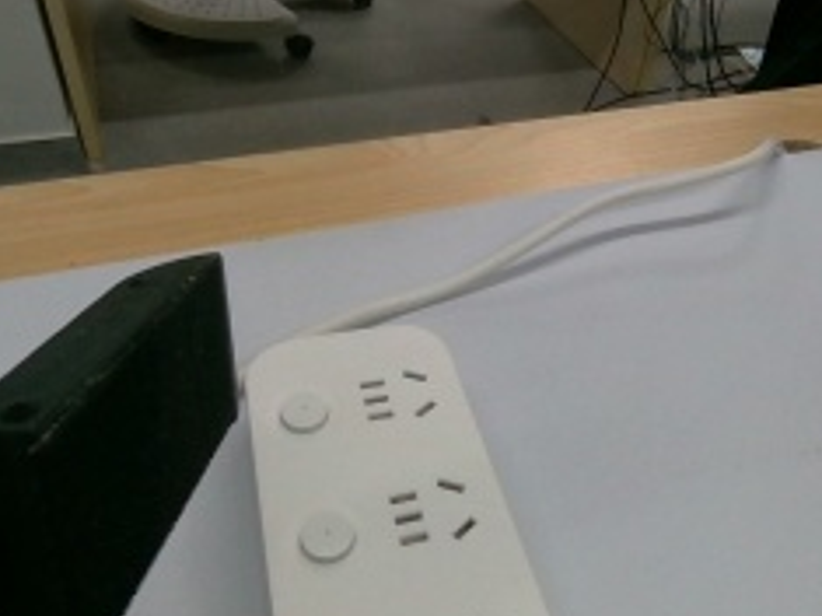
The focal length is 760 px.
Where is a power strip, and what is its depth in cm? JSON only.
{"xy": [400, 572], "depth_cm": 19.8}
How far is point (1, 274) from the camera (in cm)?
33.4
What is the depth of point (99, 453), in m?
0.069
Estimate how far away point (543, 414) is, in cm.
28.2
